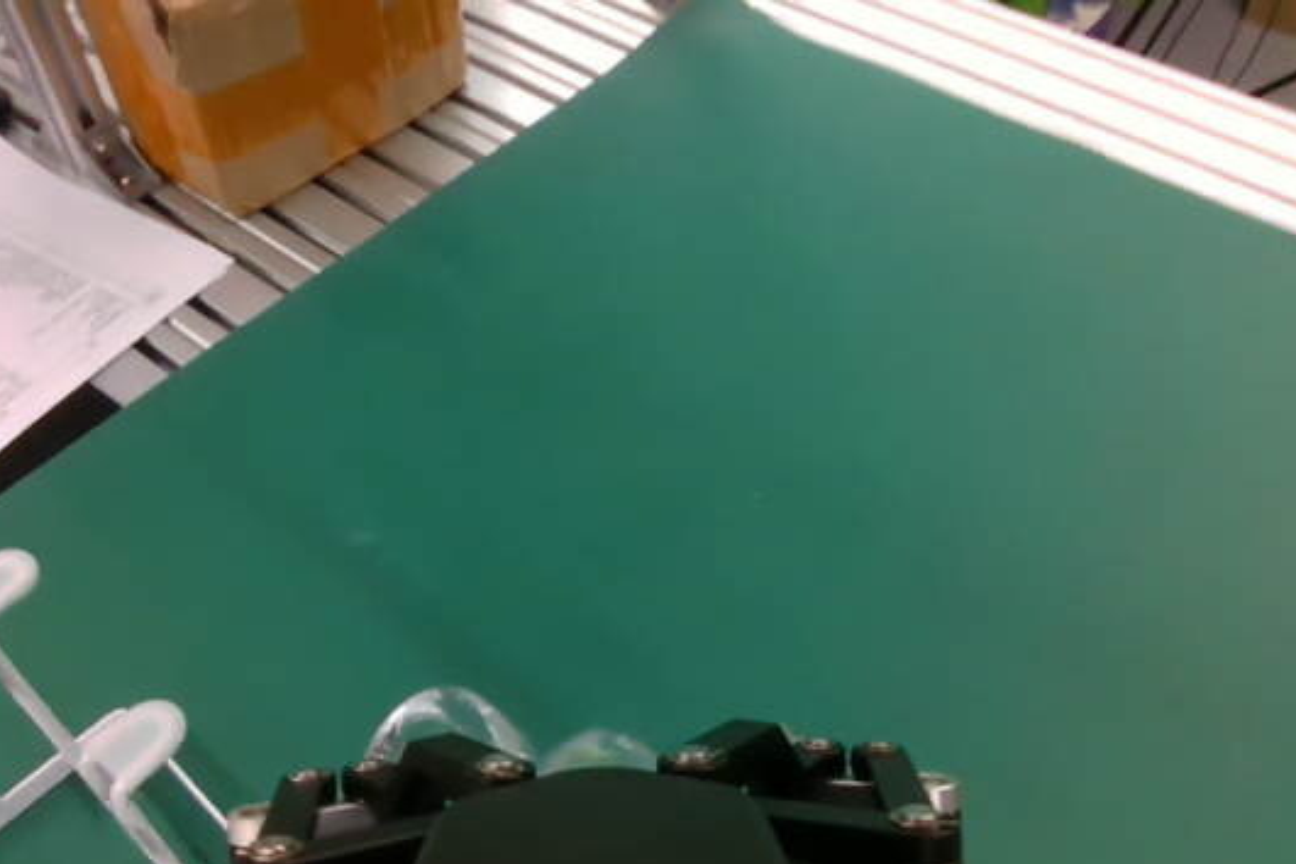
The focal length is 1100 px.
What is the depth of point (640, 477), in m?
0.553
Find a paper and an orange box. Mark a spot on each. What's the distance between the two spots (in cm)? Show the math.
Paper: at (3, 279), depth ≈ 64.4 cm
Orange box: at (264, 86), depth ≈ 63.4 cm
Difference in the image plane ≈ 18.9 cm
Depth difference = 64.4 - 63.4 = 1.0 cm
Distance = sqrt(difference in the image plane^2 + depth difference^2) = sqrt(18.9^2 + 1.0^2) = 18.9 cm
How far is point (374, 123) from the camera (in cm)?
71.2
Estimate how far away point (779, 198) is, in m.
0.682
